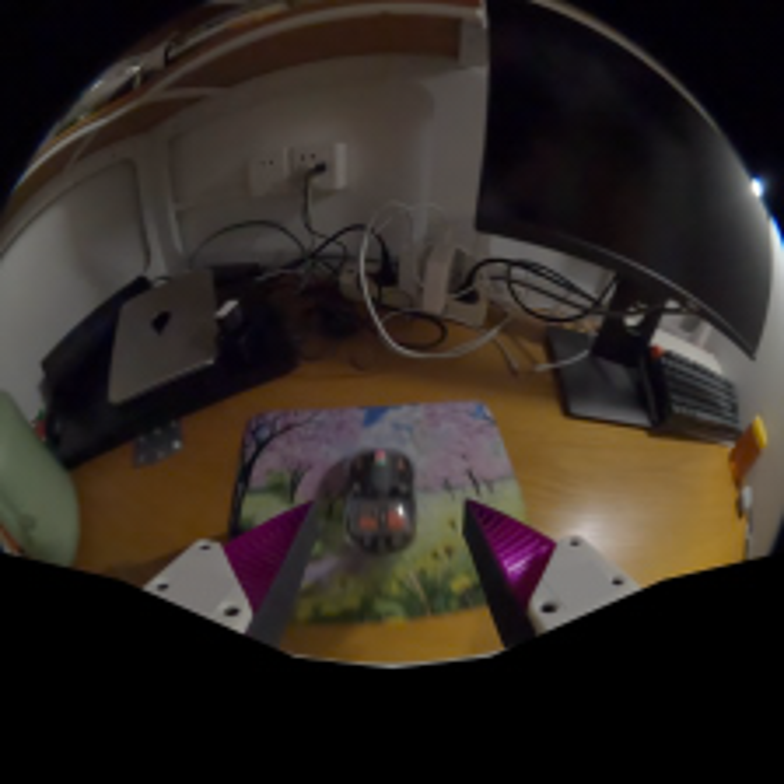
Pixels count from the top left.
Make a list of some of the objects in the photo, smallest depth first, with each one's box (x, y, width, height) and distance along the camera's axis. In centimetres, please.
1. orange plastic object: [360, 514, 18, 18]; 20.3 cm
2. orange plastic object: [388, 508, 18, 24]; 20.5 cm
3. black computer mouse: [343, 448, 73, 105]; 20.7 cm
4. colorful mouse pad: [238, 402, 287, 221]; 29.6 cm
5. silver laptop: [108, 270, 109, 136]; 33.4 cm
6. white wall socket: [290, 144, 56, 48]; 37.5 cm
7. white wall socket: [248, 147, 42, 49]; 39.2 cm

